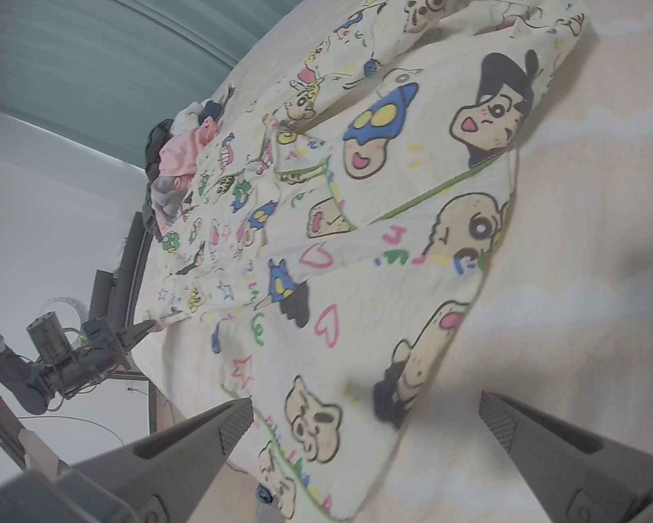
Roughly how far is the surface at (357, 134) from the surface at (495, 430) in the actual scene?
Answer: Roughly 14.8 centimetres
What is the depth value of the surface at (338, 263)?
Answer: Roughly 12.1 centimetres
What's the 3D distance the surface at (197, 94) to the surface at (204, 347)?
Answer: Roughly 197.5 centimetres
